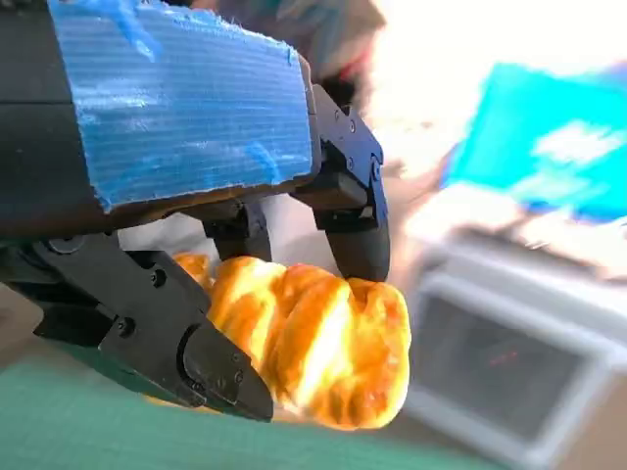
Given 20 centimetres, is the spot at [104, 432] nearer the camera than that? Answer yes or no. no
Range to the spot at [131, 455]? 29.4 centimetres
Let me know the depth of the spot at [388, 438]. 38.8 centimetres
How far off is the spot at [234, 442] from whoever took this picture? 33.1 centimetres
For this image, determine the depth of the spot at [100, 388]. 34.4 centimetres
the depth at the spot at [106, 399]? 33.5 centimetres
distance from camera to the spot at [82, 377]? 35.0 centimetres
